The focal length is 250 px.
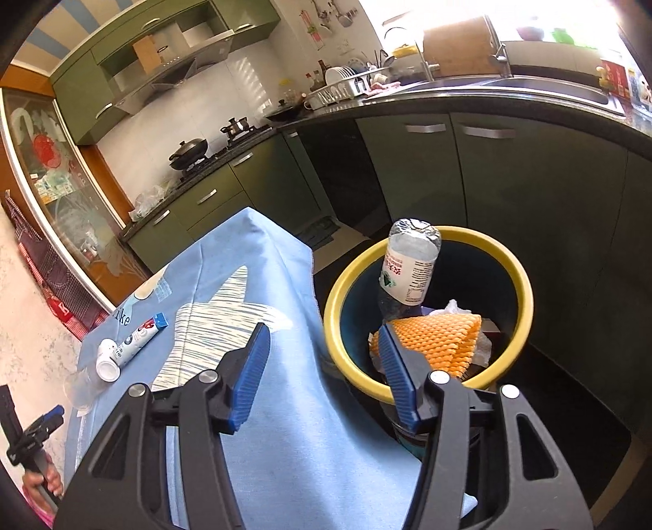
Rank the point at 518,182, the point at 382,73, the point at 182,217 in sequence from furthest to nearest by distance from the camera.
the point at 182,217, the point at 382,73, the point at 518,182

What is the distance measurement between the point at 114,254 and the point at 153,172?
82.2 centimetres

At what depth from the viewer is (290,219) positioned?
1.729 metres

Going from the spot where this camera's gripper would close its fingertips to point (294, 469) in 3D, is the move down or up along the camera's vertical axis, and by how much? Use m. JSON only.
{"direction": "down", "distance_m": 0.098}

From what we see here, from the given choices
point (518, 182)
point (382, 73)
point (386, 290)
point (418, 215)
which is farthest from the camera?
point (382, 73)

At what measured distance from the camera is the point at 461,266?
29.8cm

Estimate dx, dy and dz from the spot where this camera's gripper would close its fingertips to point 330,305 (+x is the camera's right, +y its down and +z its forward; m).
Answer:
(0.008, 0.008, 0.159)

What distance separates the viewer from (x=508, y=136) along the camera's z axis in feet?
1.083

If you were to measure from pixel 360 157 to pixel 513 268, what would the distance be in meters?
0.797

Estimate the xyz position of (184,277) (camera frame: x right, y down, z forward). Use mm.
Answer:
(-258, 20, 417)

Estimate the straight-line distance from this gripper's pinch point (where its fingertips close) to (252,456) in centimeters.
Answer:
11.6

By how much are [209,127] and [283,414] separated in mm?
2095

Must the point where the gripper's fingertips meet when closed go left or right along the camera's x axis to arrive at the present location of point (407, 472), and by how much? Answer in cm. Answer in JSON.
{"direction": "right", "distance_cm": 7.0}

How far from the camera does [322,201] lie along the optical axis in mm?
1642

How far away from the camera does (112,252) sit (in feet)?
3.588

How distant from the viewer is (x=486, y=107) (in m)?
0.328

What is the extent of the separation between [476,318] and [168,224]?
166.9 centimetres

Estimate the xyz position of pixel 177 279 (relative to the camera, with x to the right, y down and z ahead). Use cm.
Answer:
(-27.8, 2.4, 42.3)

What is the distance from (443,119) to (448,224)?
0.332 m

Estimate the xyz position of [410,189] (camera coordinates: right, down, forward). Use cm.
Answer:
(28.4, -25.0, 75.1)

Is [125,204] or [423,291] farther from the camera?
[125,204]

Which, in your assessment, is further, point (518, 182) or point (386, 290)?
point (518, 182)

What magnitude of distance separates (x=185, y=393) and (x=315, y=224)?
5.812 ft

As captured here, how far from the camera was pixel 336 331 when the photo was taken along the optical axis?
0.262 m

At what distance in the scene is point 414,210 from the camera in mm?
813

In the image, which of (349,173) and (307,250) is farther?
(349,173)

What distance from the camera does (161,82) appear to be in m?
1.098
